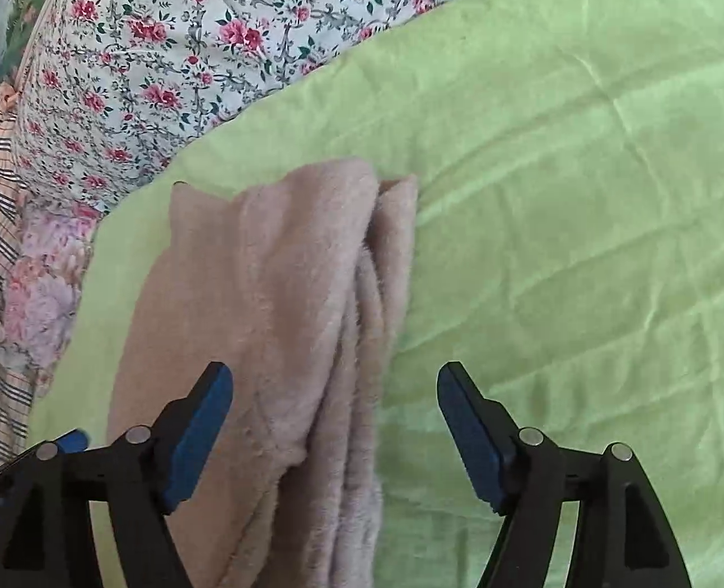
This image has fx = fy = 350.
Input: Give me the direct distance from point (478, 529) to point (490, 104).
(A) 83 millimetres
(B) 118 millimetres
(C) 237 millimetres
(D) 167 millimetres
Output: (C) 237 millimetres
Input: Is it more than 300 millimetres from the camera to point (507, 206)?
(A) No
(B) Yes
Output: (A) No
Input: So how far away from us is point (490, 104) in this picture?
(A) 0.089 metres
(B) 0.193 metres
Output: (B) 0.193 metres
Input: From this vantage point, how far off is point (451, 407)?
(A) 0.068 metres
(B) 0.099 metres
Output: (B) 0.099 metres
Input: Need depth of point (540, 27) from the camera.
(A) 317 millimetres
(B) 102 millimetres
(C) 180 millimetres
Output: (C) 180 millimetres
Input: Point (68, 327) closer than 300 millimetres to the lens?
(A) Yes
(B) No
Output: (B) No
